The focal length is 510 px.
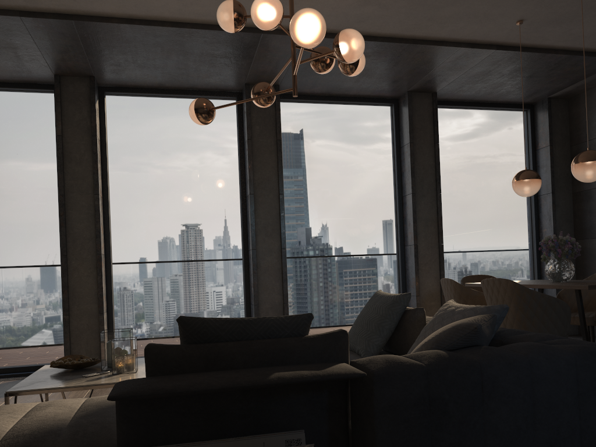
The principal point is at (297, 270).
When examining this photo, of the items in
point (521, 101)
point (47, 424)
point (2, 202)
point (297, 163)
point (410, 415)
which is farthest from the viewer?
point (521, 101)

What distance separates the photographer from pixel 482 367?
1.89 meters

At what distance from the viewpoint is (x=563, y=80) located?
5.89 meters

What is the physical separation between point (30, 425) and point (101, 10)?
3385mm

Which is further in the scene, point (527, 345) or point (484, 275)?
point (484, 275)

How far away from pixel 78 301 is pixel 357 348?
10.5 ft

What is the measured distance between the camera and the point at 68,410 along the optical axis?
7.25ft

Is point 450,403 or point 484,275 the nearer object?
point 450,403

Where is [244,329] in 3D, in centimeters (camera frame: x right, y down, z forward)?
(-20, 22, 197)

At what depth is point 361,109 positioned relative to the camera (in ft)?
20.3

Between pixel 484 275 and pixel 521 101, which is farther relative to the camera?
pixel 521 101

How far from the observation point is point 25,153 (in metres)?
5.33

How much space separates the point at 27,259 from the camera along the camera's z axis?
532 cm

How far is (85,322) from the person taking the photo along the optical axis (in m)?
5.19

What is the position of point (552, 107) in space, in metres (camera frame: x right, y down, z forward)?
(3.22, -2.06, 6.51)

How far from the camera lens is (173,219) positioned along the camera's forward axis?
5665 mm

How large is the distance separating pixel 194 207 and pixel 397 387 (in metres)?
4.34

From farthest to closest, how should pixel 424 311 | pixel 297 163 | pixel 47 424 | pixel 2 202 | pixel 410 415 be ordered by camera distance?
pixel 297 163, pixel 2 202, pixel 424 311, pixel 47 424, pixel 410 415

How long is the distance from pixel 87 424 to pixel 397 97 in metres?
5.42

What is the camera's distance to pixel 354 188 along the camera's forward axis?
6159mm

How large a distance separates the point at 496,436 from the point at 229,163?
4.59m

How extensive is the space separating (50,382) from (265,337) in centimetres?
187

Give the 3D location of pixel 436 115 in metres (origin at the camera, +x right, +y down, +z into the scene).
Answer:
(1.64, -1.84, 6.10)
